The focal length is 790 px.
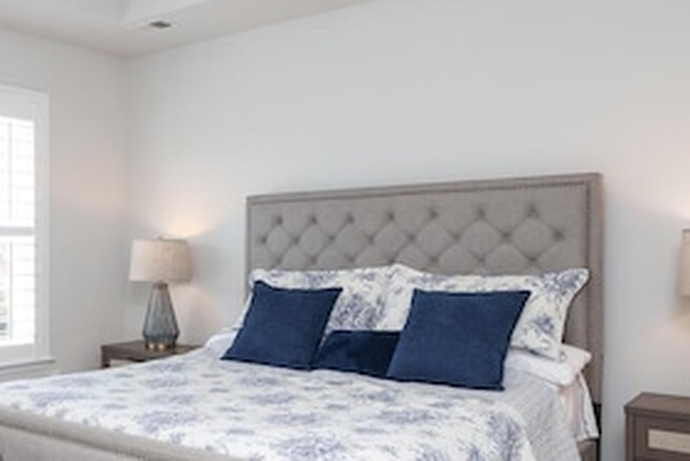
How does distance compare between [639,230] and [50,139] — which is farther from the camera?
[50,139]

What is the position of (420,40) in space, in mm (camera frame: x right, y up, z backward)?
(372, 1010, -4455)

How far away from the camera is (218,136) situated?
203 inches

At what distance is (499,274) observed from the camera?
4.04 m

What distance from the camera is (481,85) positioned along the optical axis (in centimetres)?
429

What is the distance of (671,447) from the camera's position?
11.0ft

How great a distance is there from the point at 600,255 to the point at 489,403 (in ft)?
3.95

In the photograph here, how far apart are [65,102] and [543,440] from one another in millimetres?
3648

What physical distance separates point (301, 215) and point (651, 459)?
2.20m

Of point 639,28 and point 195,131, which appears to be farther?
point 195,131

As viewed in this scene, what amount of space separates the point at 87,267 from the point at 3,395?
2.40m

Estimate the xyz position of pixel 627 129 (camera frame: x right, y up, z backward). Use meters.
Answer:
(1.26, 0.45, -3.94)

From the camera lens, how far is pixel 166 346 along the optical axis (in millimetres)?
4926

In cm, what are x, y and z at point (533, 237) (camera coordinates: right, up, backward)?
(87, -5, -397)

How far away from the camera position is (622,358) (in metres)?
3.90

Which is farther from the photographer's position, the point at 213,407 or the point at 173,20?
the point at 173,20

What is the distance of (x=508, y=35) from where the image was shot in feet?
13.8

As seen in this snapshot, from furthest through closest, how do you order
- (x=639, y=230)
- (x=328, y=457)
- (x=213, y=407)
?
(x=639, y=230) → (x=213, y=407) → (x=328, y=457)

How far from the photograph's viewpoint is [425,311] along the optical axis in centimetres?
354

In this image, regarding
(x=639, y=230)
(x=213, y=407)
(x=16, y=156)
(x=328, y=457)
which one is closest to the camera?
(x=328, y=457)

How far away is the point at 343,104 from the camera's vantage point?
4.70m

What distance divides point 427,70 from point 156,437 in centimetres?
273

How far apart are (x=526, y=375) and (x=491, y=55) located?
170cm
